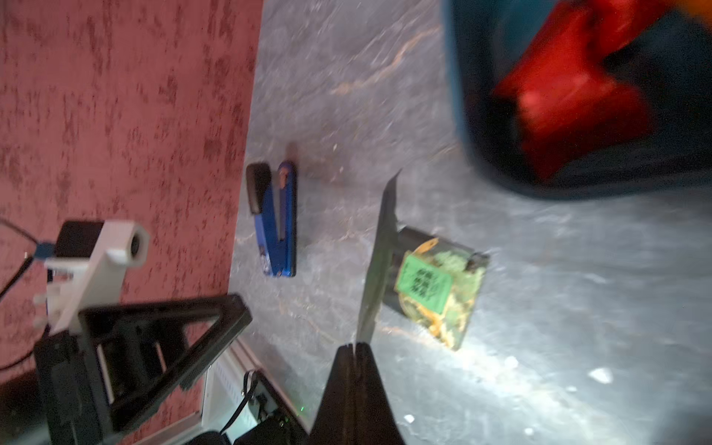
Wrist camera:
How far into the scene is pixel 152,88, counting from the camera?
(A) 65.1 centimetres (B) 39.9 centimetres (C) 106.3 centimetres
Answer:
(B)
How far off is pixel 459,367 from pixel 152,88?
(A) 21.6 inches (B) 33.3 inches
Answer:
(A)
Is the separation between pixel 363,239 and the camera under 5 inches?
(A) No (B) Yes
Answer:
(A)
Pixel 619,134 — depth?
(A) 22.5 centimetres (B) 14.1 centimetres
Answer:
(B)
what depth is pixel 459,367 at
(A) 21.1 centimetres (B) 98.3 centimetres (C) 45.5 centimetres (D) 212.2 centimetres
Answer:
(A)
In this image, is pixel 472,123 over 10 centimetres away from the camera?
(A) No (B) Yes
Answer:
(B)
